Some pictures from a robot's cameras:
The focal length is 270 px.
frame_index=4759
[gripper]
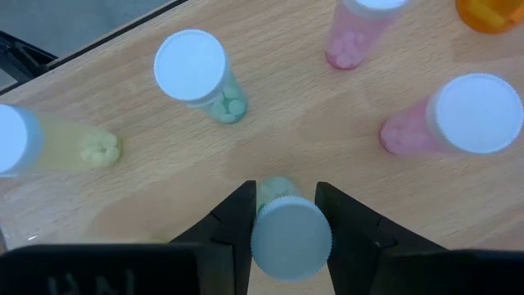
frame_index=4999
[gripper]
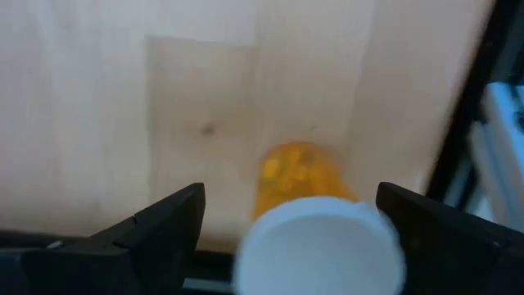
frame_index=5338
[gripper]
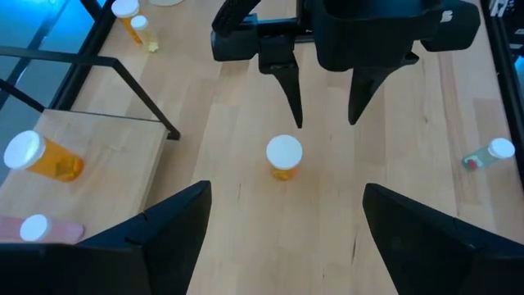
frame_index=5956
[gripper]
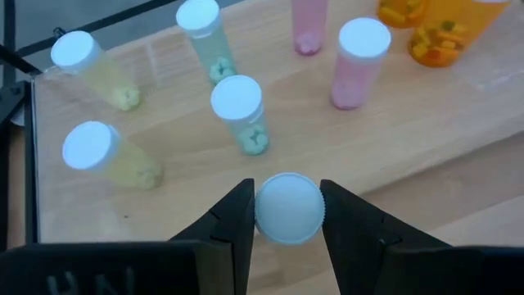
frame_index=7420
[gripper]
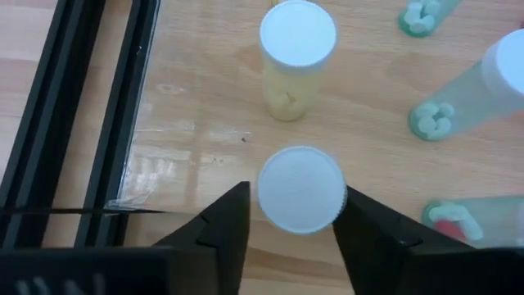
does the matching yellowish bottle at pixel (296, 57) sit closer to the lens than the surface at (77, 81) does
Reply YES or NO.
YES
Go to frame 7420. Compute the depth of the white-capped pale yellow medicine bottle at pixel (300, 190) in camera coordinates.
approx. 79 mm
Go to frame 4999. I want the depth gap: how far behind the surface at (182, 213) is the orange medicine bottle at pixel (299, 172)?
approx. 33 mm
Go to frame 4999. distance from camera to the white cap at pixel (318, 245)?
approx. 68 mm
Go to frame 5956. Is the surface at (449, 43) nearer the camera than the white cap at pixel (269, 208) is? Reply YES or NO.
NO
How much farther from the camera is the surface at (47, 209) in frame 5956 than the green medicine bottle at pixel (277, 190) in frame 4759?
53 mm
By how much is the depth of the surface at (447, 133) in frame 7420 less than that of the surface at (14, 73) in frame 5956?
142 mm
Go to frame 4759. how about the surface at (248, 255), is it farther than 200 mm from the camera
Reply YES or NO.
NO
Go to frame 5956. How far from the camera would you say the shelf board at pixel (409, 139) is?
approx. 182 mm
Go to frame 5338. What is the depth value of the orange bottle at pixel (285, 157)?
approx. 330 mm
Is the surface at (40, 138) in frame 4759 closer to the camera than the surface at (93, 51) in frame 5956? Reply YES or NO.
YES
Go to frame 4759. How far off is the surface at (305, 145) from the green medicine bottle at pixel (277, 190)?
approx. 31 mm
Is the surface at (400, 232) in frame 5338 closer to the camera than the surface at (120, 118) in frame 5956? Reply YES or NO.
YES
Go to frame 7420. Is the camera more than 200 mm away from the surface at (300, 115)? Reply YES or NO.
NO
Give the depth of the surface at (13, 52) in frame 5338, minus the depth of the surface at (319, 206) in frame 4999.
200 mm
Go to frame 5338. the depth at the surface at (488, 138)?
approx. 403 mm
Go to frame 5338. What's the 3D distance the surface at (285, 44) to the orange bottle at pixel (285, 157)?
approx. 161 mm
